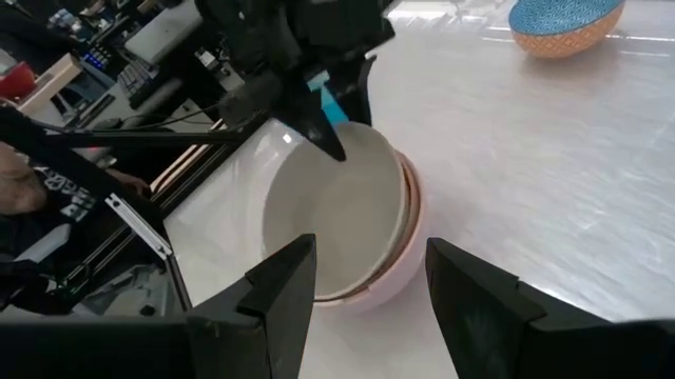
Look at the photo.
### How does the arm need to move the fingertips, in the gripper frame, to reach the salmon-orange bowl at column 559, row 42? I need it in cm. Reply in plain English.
Measured from the fingertips in the gripper frame, the salmon-orange bowl at column 559, row 42 lies 24.0 cm right, 7.9 cm up and 32.3 cm forward.

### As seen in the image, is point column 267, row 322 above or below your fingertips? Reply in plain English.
Point column 267, row 322 appears below the fingertips in the image.

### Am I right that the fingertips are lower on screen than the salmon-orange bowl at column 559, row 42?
Yes.

